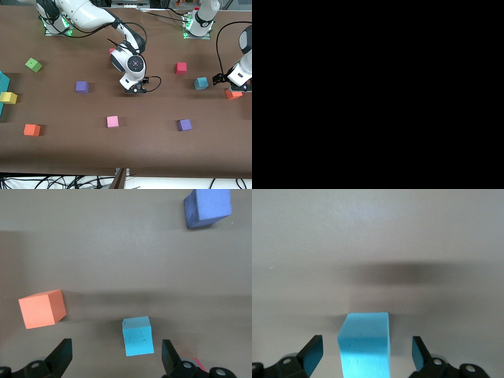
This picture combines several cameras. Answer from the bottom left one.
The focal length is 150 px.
1. how to center the jaws on the purple-indigo foam cube at (208, 206)? left or right, up or down, how much
Reply in plain English.
15.5 cm to the right and 19.2 cm up.
2. Along the direction of approach, how far does the orange cube at (42, 309) lie ahead of the tips? Reply in plain English.
13.4 cm forward.
3. Determine if the sky-blue cube at (137, 336) is positioned left of the end effector.
no
4. Question for the scene: gripper goes 9 cm ahead in its facing direction — is the sky-blue cube at (137, 336) still beyond it?
yes
5. Measure the sideways offset of the orange cube at (42, 309) from the jaws. Reply in plain English.
Best guess: 15.7 cm to the left.
